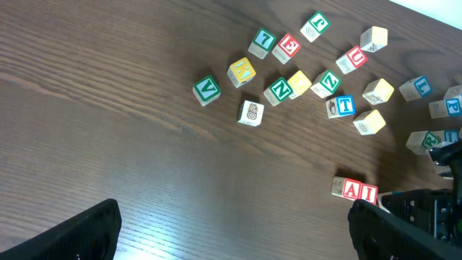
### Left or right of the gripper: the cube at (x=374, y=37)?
Right.

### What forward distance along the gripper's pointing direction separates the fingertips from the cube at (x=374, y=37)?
35.5 cm.

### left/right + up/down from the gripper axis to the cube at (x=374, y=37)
Right 24.2 cm and up 4.0 cm.

